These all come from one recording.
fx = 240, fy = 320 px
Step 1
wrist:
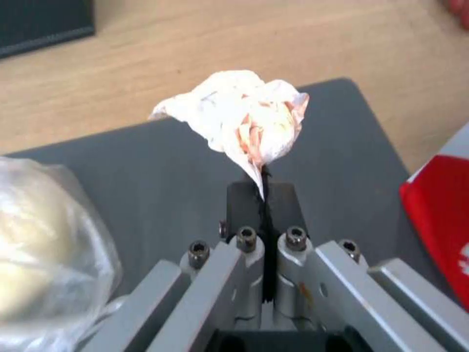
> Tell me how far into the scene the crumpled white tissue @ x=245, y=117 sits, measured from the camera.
It's roughly 12.3 cm from the lens.
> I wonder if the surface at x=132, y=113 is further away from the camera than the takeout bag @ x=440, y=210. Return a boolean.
true
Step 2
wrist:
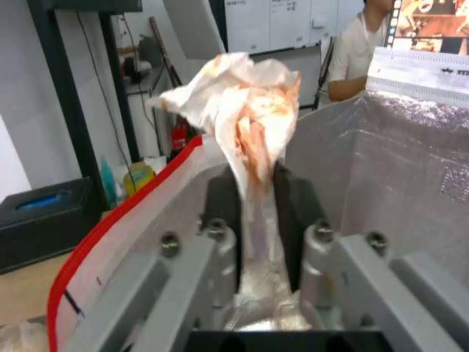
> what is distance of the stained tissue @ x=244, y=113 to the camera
The camera is 11.6 cm from the stained tissue @ x=244, y=113.
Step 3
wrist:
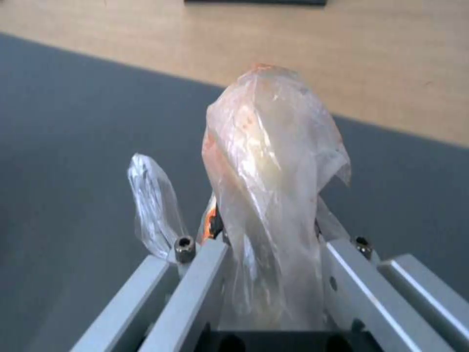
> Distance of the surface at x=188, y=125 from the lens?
The depth is 22.0 cm.
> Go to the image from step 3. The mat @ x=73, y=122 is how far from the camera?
About 23.8 cm from the camera.
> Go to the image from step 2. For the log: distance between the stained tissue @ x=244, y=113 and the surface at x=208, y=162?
Best guess: 12.1 cm.
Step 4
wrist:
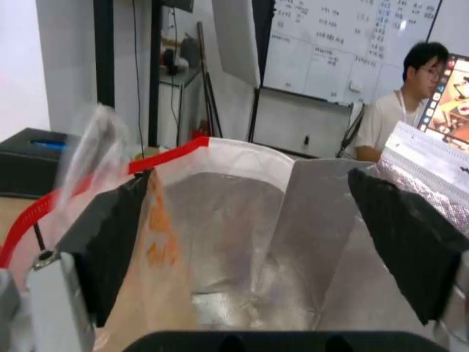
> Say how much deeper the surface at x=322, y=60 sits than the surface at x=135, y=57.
Roughly 134.1 cm.
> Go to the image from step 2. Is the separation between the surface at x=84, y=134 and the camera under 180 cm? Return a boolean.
true
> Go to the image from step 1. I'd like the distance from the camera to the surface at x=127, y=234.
About 19.7 cm from the camera.
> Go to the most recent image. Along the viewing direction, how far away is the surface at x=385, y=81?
The camera is 261.4 cm from the surface at x=385, y=81.
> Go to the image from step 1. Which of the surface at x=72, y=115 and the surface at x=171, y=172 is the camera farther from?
It's the surface at x=72, y=115.
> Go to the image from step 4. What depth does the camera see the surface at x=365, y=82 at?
About 261.6 cm from the camera.
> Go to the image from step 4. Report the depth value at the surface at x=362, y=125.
It's 173.9 cm away.
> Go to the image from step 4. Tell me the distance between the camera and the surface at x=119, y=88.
The camera is 110.1 cm from the surface at x=119, y=88.
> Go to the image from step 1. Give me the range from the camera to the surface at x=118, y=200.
Roughly 21.1 cm from the viewpoint.
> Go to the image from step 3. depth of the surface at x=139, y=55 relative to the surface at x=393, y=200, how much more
Approximately 11.7 cm.
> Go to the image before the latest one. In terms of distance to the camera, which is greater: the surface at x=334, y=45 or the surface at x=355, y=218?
The surface at x=334, y=45, I'd say.
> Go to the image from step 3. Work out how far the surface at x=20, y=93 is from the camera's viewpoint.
Close to 26.9 cm.
